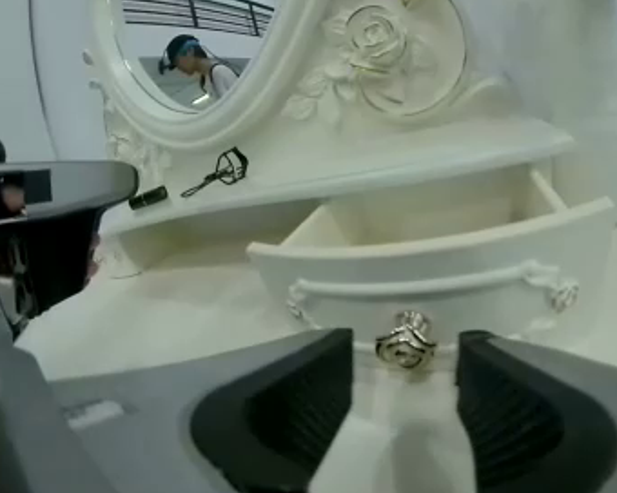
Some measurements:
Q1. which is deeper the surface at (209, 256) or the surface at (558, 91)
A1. the surface at (209, 256)

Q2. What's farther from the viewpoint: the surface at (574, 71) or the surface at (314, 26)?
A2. the surface at (314, 26)

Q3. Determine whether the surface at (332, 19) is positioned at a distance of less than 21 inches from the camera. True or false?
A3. true

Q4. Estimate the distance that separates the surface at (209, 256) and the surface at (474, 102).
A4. 15.4 inches

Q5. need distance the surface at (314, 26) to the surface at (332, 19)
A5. 0.8 inches

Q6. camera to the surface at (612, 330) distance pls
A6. 3.5 inches

